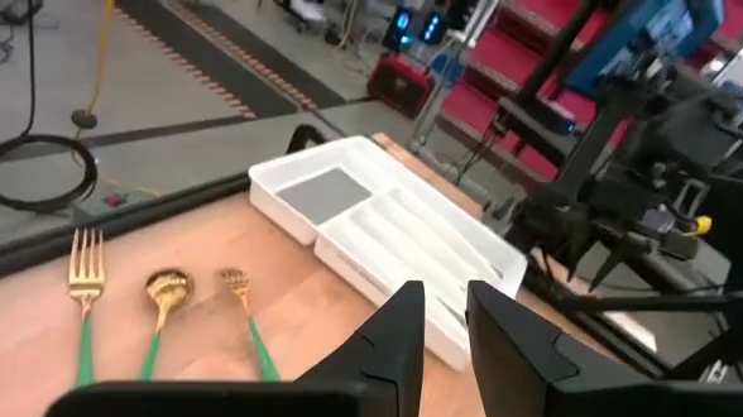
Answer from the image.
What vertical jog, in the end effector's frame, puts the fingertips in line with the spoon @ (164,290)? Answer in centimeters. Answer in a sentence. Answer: The up/down offset of the spoon @ (164,290) from the tool axis, in the gripper's frame, is 13.4cm down.
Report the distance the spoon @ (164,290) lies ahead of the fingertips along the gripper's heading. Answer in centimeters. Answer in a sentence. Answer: Along the tool axis, the spoon @ (164,290) sits beyond the tool tip by 25.8cm.
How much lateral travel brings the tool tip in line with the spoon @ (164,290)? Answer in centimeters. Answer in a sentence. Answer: The arm's lateral step to align the jaws with the spoon @ (164,290) is 24.9cm to the left.
